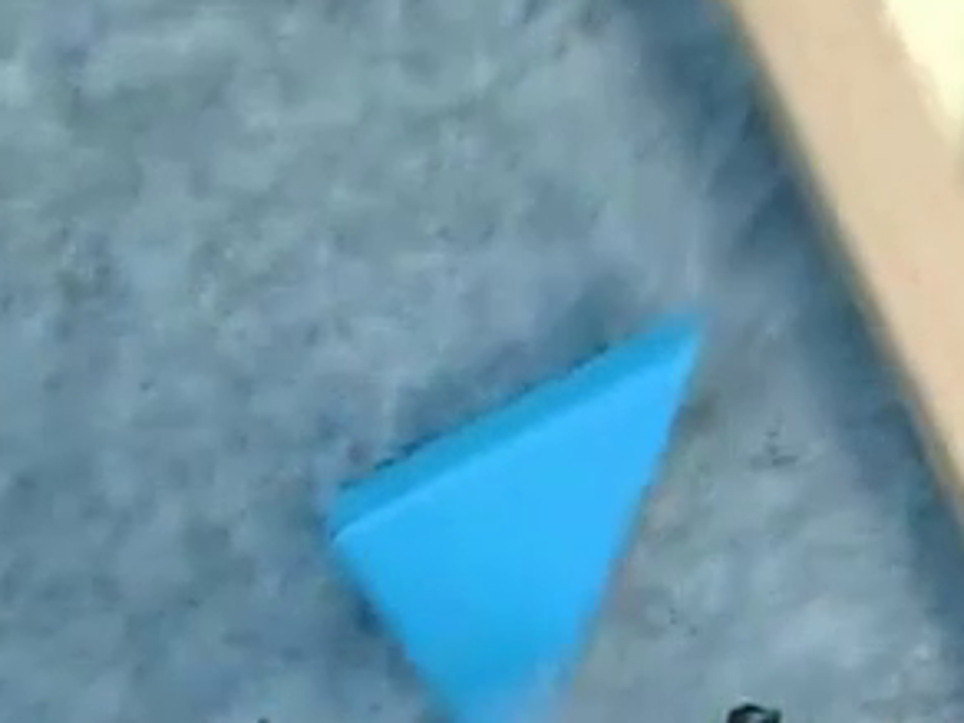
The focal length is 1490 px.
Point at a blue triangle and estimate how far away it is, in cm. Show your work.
Position in the image: (483, 539)
Opposite edges: (386, 469), (611, 565)
Apparent size = √((611 − 386)² + (565 − 469)²) = 245 px
Real size ≈ 2.0 cm
Depth = focal length × real size / apparent size = 1490 × 2.0 / 245 = 12.2 cm
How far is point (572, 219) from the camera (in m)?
0.120
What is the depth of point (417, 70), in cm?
11.4
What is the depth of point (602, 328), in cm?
12.4
